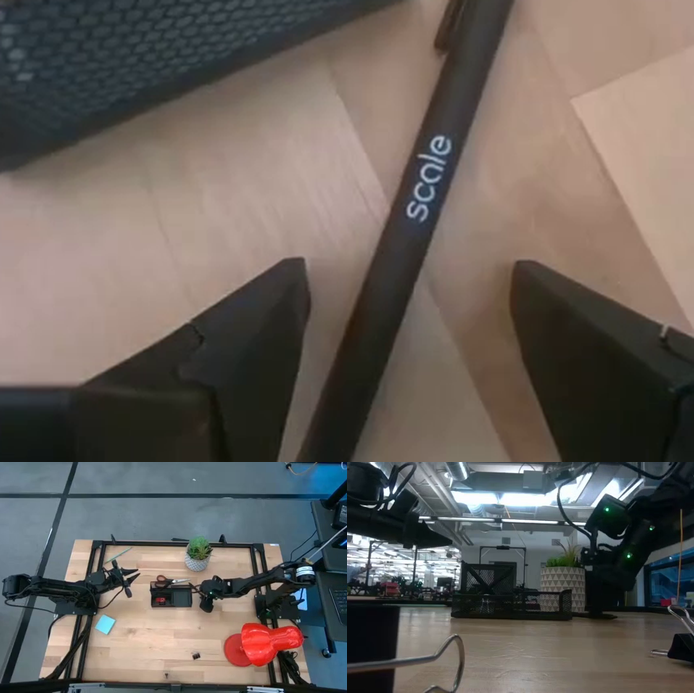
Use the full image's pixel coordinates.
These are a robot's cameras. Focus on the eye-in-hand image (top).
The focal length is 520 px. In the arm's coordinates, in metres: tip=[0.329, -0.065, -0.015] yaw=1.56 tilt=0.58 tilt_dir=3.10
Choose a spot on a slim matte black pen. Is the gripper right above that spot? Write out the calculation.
Slim matte black pen: pixel (414, 211)
Spot straight below the gripper: (411, 298)
Offset right in the picture: about 0.000 m
Offset up in the picture: about 0.016 m
Picture right, in the arm's axes = (cos(yaw), sin(yaw)) = (cos(1.56), sin(1.56)) = (0.011, 1.000)
Picture up, in the arm's axes = (-sin(yaw), cos(yaw)) = (-1.000, 0.011)
Move = offset right * picture right + offset up * picture up = 0.000 * (0.011, 1.000) + 0.016 * (-1.000, 0.011) = (-0.016, 0.000) m
Goal = tip + move = (0.329, -0.065) + (-0.016, 0.000) = (0.313, -0.065) m
Distance to move = sqrt((-0.016)^2 + 0.000^2) = 0.016 m
Lined up (within 0.02 m)? 0.016 < 0.02, so yes
